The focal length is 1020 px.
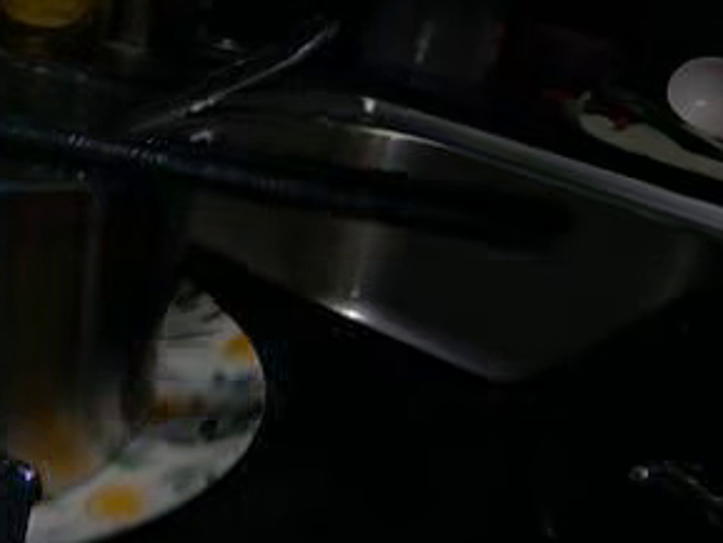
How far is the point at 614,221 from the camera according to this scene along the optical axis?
79.7 cm

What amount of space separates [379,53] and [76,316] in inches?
33.36

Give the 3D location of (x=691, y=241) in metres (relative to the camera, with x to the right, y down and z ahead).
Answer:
(0.236, -0.020, 0.770)

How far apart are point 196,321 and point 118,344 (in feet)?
0.247

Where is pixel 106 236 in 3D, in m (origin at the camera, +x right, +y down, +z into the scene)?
(-0.048, -0.007, 0.189)

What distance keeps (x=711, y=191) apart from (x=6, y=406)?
2.276 feet

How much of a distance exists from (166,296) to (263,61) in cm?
7.2

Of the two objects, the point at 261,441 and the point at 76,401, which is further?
the point at 261,441

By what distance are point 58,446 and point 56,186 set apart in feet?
0.184

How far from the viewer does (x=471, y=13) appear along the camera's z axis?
39.60 inches

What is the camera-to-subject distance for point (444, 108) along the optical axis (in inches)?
35.95

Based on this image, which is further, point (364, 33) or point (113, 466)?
point (364, 33)

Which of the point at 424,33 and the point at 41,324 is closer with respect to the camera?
the point at 41,324

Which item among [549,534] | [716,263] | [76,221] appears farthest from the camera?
[716,263]

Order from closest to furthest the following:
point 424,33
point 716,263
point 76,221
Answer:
point 76,221 < point 716,263 < point 424,33

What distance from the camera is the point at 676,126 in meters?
0.896

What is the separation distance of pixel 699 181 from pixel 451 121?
0.667 ft

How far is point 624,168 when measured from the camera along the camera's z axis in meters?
0.835

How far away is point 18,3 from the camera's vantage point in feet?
2.068

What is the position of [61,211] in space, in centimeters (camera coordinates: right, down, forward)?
(-5.3, -1.1, 17.7)

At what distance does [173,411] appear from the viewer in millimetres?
240

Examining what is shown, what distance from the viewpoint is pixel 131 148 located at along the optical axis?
0.609 feet

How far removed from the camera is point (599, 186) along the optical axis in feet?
2.703
